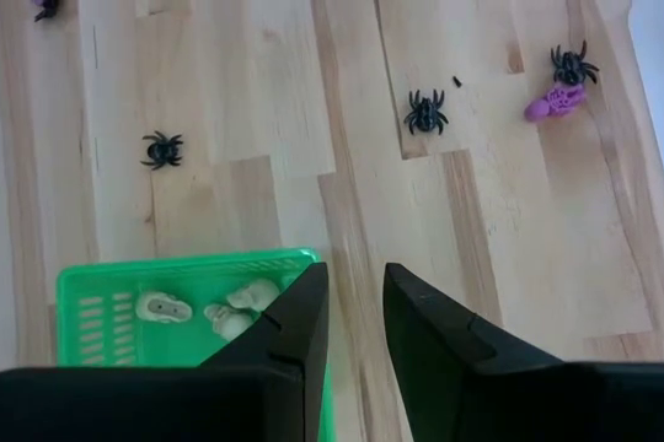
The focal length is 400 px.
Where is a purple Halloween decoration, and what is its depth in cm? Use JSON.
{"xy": [565, 97], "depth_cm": 24.1}
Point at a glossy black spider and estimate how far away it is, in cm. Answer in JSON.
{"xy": [162, 151], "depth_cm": 28.1}
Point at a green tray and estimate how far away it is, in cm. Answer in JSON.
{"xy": [105, 338], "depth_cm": 24.6}
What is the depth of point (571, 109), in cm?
24.5
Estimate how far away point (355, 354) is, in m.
0.253
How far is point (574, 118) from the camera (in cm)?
24.9
